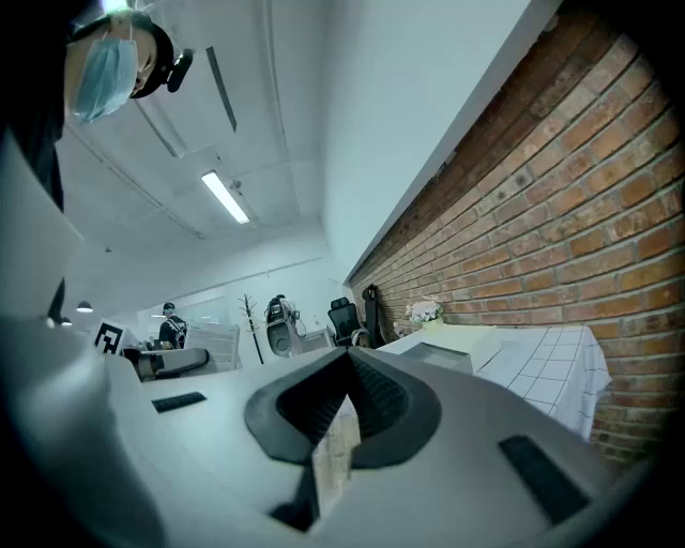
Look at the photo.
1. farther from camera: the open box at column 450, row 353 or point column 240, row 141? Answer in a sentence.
Ranking the open box at column 450, row 353 and point column 240, row 141 by depth, the farther comes out as point column 240, row 141.
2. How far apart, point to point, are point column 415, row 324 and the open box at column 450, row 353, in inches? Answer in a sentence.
The straight-line distance between point column 415, row 324 and the open box at column 450, row 353 is 30.0 in.
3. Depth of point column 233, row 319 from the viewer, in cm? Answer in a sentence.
The camera sees point column 233, row 319 at a depth of 291.5 cm.
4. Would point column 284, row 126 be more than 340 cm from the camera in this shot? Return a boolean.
False
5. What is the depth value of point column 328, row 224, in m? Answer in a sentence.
Point column 328, row 224 has a depth from the camera of 3.013 m.
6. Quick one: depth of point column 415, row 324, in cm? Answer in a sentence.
Point column 415, row 324 is at a depth of 115.1 cm.
